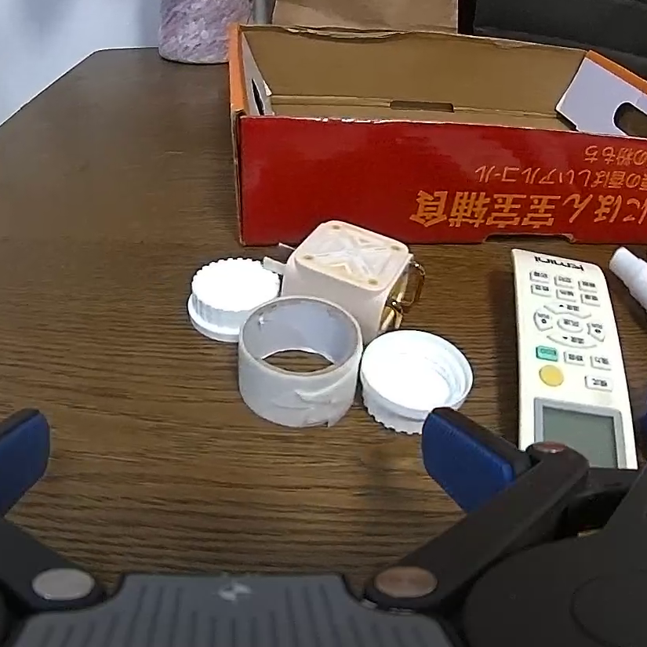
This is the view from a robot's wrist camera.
- Tallying items from right to left across the image, does the white remote control get tallied before the white ribbed cap at <229, 288>?
- yes
- Starting at the tape roll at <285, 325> and applying the offset to the white remote control twice, on which side of the white remote control do you land, right or left?
- right
